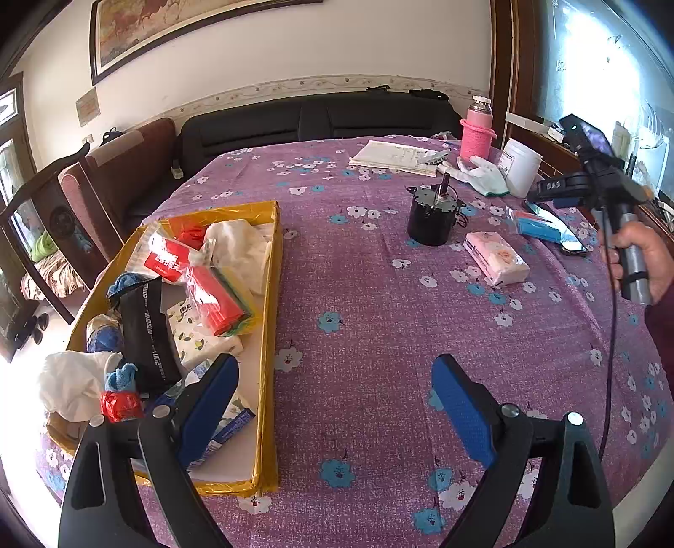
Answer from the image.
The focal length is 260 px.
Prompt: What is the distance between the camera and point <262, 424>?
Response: I'd estimate 12.8 centimeters.

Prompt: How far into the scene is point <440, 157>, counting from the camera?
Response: Depth: 50.1 centimeters.

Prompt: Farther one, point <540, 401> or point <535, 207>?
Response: Point <535, 207>, by depth.

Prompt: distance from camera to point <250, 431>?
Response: 15.8 centimeters or so.

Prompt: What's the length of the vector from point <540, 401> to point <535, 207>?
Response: roughly 40.4 centimeters

